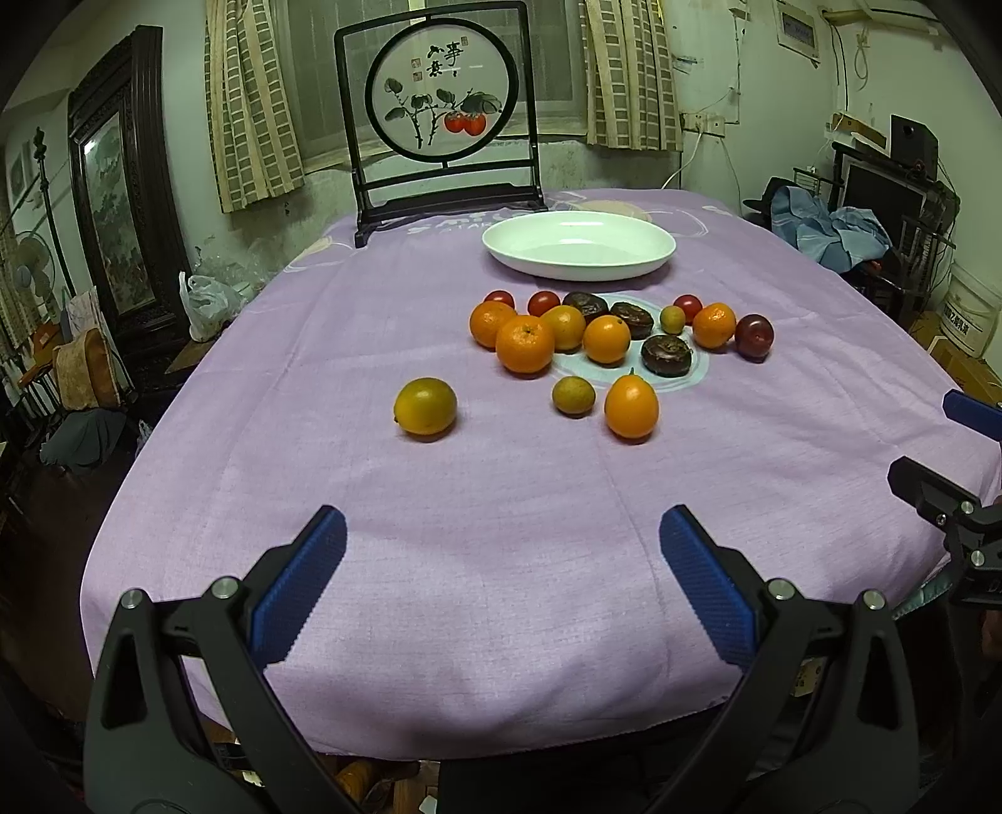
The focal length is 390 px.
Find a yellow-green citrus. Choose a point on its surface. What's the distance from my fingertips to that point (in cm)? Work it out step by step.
Where the fingertips would meet: at (500, 498), depth ≈ 13.1 cm
Yellow-green citrus: at (426, 406), depth ≈ 23.8 cm
Ahead = object depth − fingertip depth = 23.8 − 13.1 = 10.7 cm
Right of the fingertips ≈ -4.6 cm
Down from the fingertips ≈ -3.0 cm
Straight-line distance = √(ahead² + right² + down²) = √(10.7² + (-4.6)² + (-3.0)²) = 12.0 cm
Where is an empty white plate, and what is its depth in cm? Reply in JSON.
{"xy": [580, 267], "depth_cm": 37.3}
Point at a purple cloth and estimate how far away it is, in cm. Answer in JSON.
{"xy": [501, 501], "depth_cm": 20.7}
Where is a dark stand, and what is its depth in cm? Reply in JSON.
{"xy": [439, 119], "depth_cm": 56.3}
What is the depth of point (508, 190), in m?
0.662
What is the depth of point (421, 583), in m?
0.166
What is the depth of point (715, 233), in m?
0.539
